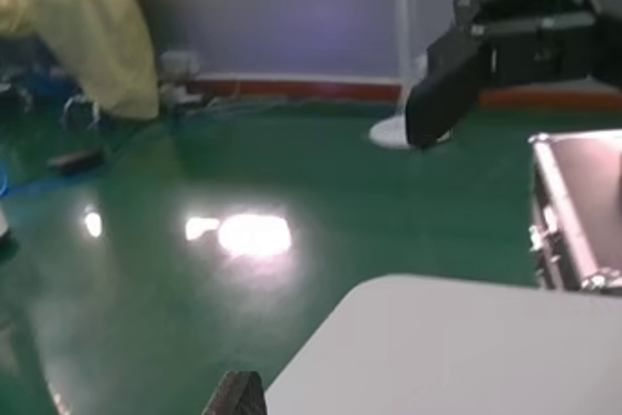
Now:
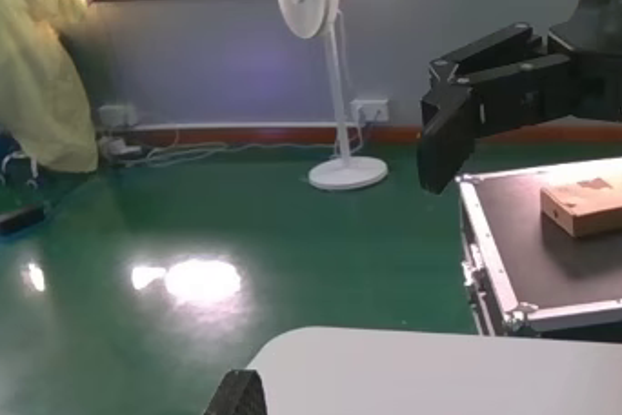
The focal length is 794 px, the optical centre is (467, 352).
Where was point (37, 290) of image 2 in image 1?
[94, 234]
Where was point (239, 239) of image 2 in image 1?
[297, 192]
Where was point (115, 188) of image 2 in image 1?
[174, 136]
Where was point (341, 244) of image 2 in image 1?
[400, 204]
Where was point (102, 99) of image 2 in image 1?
[166, 45]
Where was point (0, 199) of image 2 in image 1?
[62, 142]
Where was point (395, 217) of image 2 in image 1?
[459, 177]
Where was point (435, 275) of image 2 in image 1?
[500, 238]
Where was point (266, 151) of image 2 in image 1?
[326, 106]
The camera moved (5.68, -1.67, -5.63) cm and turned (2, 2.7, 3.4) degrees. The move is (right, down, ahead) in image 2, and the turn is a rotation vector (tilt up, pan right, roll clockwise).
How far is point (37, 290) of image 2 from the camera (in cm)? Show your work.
Match in image 1: (94, 234)
Lens distortion: small
Corrected for the turn = (94, 234) rotated by (-2, -2.7, -3.4) degrees = (43, 284)
Parallax in x = 43 - 37 = 6 px, too small to triangulate
Depth: about 244.0 cm
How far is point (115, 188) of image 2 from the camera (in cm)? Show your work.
Match in image 1: (174, 136)
Lens distortion: small
Corrected for the turn = (174, 136) rotated by (-2, -2.7, -3.4) degrees = (122, 181)
Parallax in x = 122 - 115 = 7 px, too small to triangulate
Depth: about 315.6 cm
